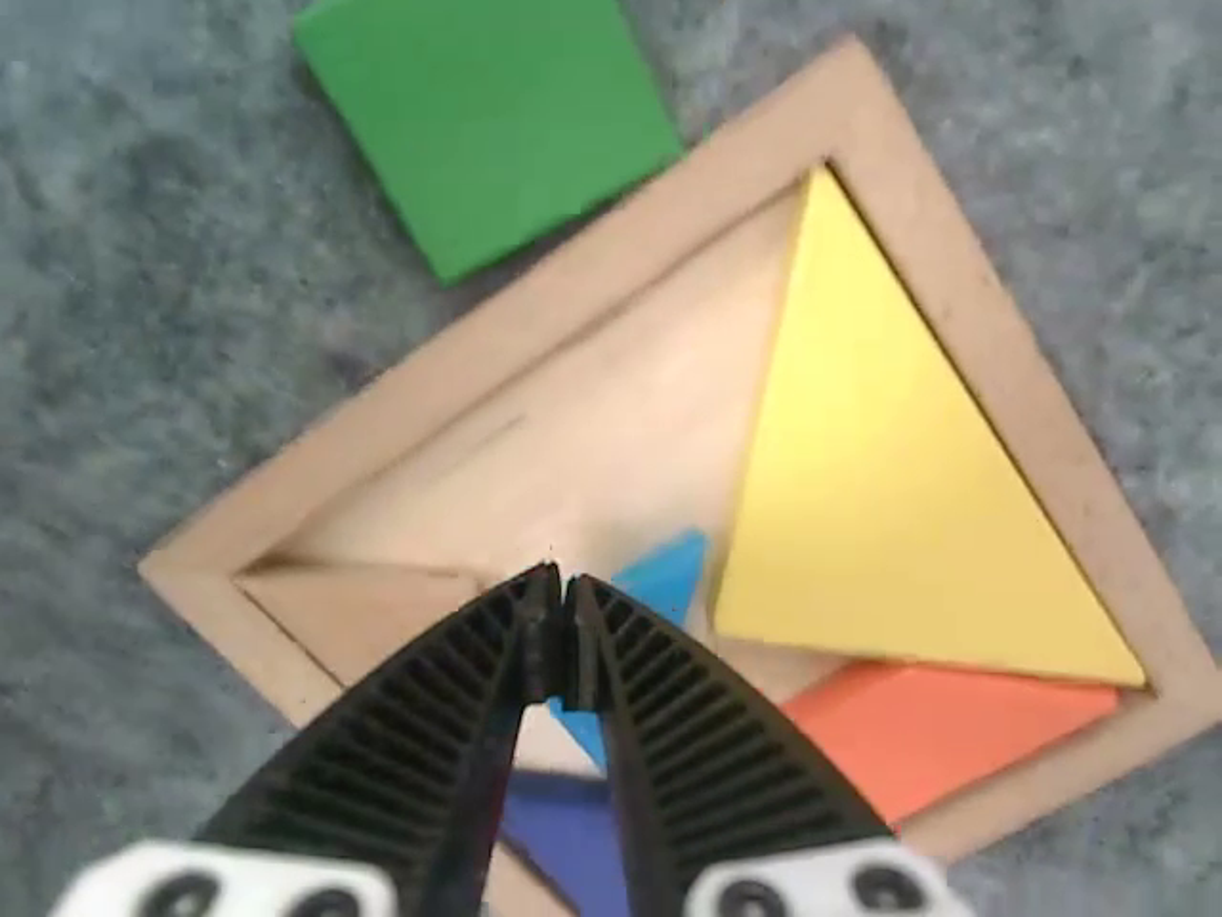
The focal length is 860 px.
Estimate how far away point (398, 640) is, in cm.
13.1
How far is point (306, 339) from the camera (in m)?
0.124
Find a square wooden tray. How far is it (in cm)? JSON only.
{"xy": [480, 365], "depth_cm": 12.1}
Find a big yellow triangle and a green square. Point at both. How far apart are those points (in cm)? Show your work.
Big yellow triangle: at (898, 497), depth ≈ 12.4 cm
Green square: at (487, 115), depth ≈ 10.8 cm
Difference in the image plane ≈ 7.4 cm
Depth difference = 12.4 - 10.8 = 1.6 cm
Straight-line distance = √(difference in the image plane² + depth difference²) = √(7.4² + 1.6²) = 7.6 cm
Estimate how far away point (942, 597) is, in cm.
12.9
